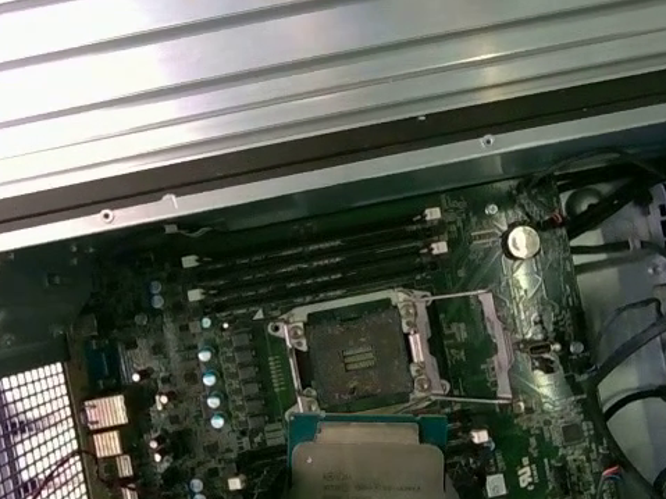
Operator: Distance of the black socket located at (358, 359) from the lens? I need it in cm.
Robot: 33.9 centimeters
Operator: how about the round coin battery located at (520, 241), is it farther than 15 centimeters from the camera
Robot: yes
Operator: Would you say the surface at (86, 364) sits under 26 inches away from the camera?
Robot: yes
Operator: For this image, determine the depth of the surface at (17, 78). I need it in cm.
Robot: 37.5 centimeters
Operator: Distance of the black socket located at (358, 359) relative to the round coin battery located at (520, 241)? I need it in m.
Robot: 0.124 meters
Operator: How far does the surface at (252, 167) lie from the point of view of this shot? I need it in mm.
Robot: 196 millimeters
